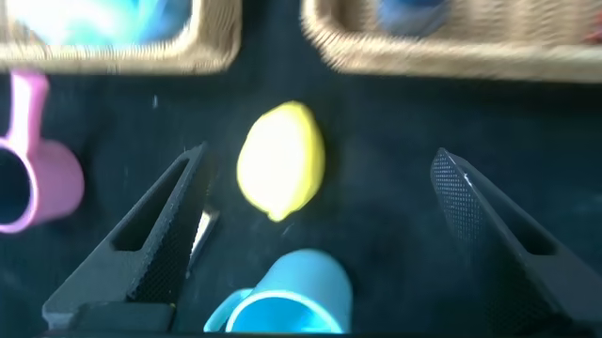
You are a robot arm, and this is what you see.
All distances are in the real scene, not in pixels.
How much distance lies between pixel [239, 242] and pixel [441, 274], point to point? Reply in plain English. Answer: Straight-line distance, pixel [239, 242] to pixel [441, 274]: 17.9 cm.
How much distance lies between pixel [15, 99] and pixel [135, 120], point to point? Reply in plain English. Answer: Straight-line distance, pixel [15, 99] to pixel [135, 120]: 9.0 cm.
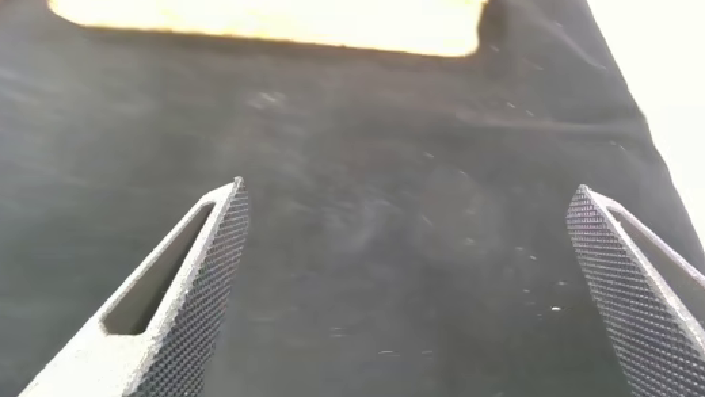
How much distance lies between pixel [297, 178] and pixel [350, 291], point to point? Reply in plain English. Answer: Straight-line distance, pixel [297, 178] to pixel [350, 291]: 10.1 cm.
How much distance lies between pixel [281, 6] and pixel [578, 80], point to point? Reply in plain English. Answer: Straight-line distance, pixel [281, 6] to pixel [578, 80]: 28.2 cm.
